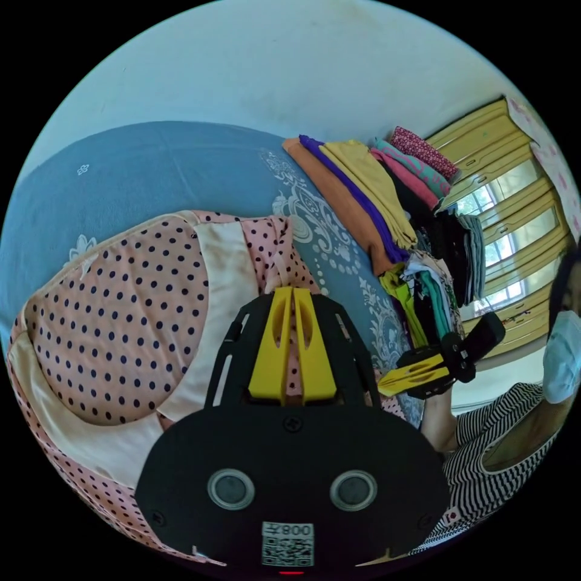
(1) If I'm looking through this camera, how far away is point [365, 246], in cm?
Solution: 46.5
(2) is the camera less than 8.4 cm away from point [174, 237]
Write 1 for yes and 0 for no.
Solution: 0
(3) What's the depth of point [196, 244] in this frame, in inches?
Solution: 8.1
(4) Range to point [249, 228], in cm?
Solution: 23.8
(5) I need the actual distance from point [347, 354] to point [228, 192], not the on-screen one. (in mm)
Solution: 321
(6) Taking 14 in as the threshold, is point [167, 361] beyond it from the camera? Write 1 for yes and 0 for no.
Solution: 0
